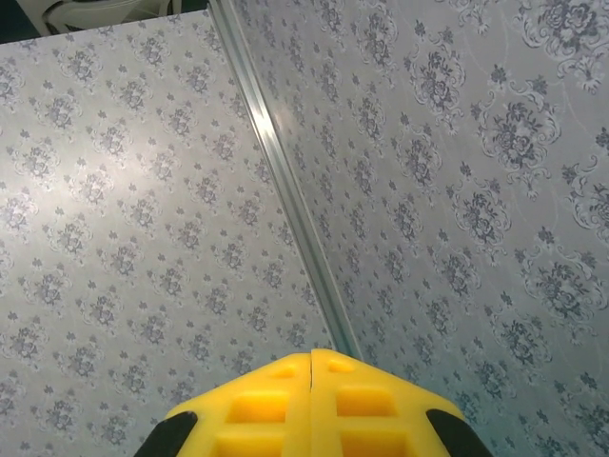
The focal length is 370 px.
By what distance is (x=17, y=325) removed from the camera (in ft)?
1.87

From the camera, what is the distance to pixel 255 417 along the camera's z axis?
0.07 metres

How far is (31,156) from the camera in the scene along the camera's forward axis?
1.906ft

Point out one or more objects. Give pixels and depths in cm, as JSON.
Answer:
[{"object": "wall", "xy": [144, 189], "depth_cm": 63.9}]

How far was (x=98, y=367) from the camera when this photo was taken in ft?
2.00

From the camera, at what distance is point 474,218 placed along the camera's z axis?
35.0 centimetres

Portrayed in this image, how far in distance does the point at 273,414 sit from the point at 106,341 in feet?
2.13

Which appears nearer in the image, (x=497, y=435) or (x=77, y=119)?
(x=497, y=435)

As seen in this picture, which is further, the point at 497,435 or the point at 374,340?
the point at 374,340

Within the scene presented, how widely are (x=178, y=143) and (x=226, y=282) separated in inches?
10.46

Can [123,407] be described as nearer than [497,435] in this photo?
No

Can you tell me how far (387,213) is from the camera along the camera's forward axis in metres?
0.47

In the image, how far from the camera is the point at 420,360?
544 mm

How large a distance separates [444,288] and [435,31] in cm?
26.9

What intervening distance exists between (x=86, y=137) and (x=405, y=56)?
0.53 m

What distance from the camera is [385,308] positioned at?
1.901 feet

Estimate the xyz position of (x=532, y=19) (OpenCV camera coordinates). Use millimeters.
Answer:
(148, -136, 240)

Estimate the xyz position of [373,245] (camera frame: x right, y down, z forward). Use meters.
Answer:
(0.098, 0.023, 0.537)
